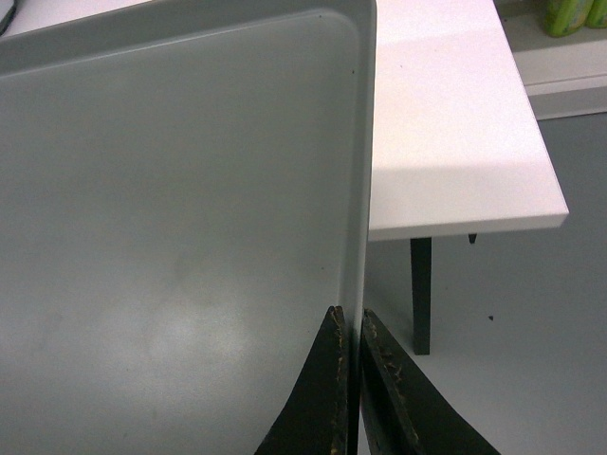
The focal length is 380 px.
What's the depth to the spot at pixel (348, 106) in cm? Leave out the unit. 14.6
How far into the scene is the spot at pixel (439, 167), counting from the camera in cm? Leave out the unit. 29.5
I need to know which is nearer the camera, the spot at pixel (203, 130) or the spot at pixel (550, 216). spot at pixel (203, 130)
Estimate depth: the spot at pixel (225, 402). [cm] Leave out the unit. 10.7
